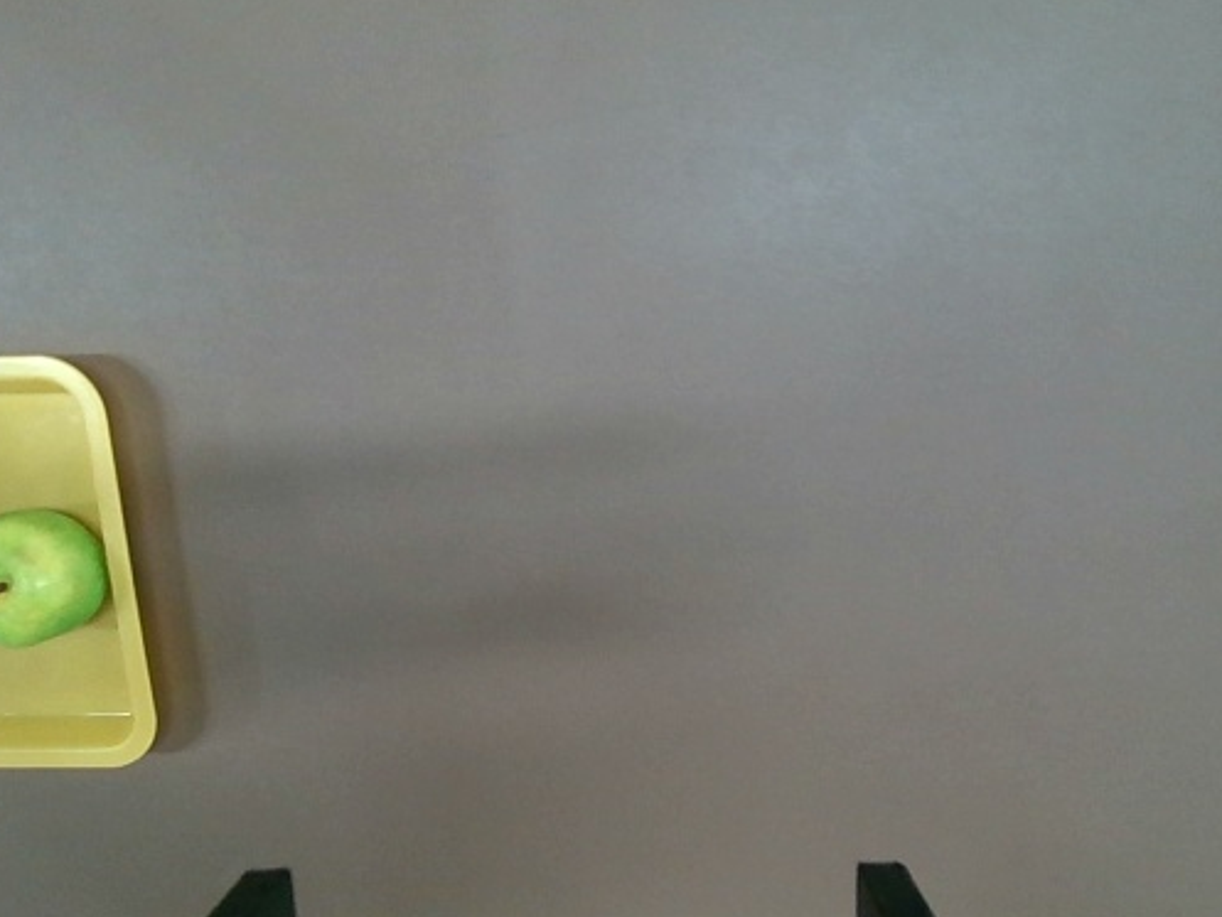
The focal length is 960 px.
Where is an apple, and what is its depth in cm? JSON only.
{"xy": [28, 574], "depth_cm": 54.1}
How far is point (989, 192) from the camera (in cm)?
52.2
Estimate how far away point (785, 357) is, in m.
0.551
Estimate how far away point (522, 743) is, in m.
0.623
